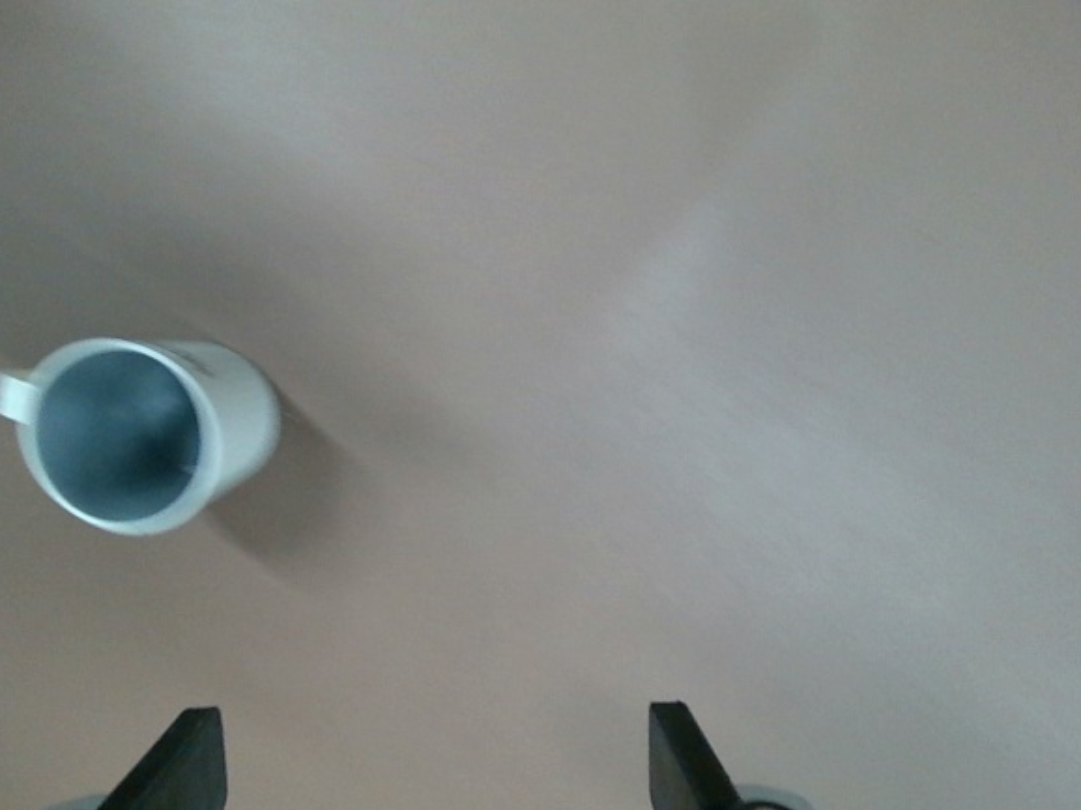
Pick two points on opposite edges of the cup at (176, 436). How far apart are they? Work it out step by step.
Actual span ≈ 12.7 cm
Opposite edges: (17, 436), (277, 436)
Span in the image = 277 - 17 = 260 px
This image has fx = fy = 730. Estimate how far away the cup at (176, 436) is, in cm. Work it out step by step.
Distance from the camera = focal length * actual span / span in the image = 730 * 12.7 / 260 = 35.7 cm
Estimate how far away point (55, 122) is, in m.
0.38
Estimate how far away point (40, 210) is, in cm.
38.2
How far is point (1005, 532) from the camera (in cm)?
38.7
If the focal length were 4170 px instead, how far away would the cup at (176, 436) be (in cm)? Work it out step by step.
Distance from the camera = focal length * actual span / span in the image = 4170 * 12.7 / 260 = 203.7 cm
